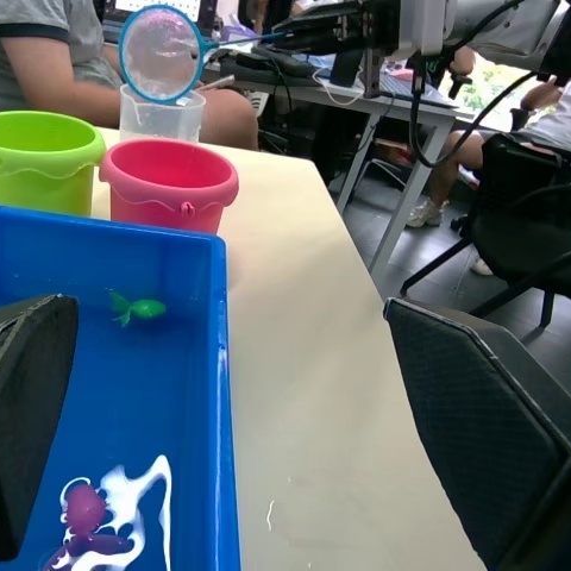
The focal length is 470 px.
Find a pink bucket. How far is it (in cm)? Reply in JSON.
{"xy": [163, 173], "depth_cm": 46.2}
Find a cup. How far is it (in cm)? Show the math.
Position in the image: (144, 118)
Edges: (121, 112), (203, 115)
Size in pixels = sqrt((203 - 121)^2 + (115 - 112)^2) = 82 px
Actual size ≈ 9.7 cm
Depth = focal length * actual size / size in pixels = 470 * 9.7 / 82 = 55.6 cm
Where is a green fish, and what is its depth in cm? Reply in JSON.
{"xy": [144, 308], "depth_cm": 33.3}
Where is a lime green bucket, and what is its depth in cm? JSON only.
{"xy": [33, 157], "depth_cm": 37.4}
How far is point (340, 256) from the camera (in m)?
0.510
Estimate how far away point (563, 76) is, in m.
0.373
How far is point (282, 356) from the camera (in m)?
0.351
